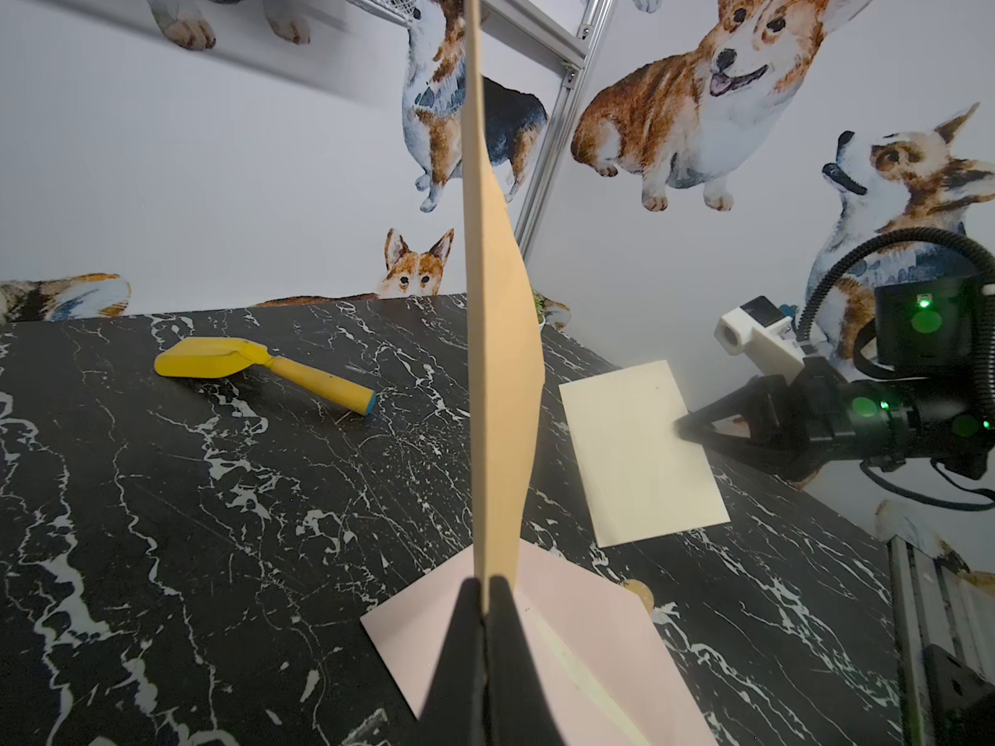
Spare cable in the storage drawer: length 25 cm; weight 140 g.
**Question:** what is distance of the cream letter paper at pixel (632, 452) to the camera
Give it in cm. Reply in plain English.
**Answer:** About 35.2 cm from the camera.

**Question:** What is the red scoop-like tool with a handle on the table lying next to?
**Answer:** It's yellow, not red, and lies on bare tabletop.

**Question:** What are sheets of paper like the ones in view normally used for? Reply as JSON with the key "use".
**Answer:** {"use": "writing, drawing or printing on"}

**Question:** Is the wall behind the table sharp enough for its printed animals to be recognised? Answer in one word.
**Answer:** Yes

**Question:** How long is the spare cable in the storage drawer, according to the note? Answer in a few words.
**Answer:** 25 cm

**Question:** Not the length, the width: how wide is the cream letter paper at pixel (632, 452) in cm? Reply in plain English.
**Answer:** That'd be about 9.3 cm.

